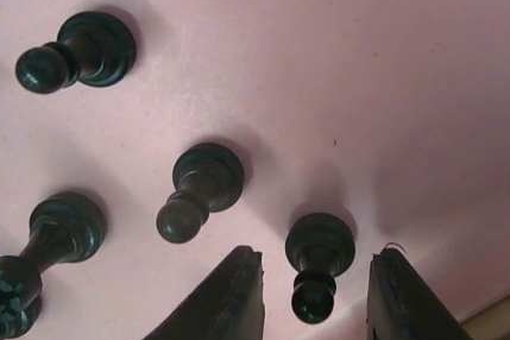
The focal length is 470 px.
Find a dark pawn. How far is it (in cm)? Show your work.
Pixel: (93, 52)
Endpoints: (20, 58), (134, 44)
Apparent span = √((134 - 20)² + (58 - 44)²) = 115 px
Physical span ≈ 2.2 cm
Depth = focal length × physical span / apparent span = 470 × 2.2 / 115 = 9.0 cm
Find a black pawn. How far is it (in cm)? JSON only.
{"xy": [320, 246], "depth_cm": 10.1}
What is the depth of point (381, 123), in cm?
9.7
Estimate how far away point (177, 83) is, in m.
0.099
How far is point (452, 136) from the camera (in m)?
0.096
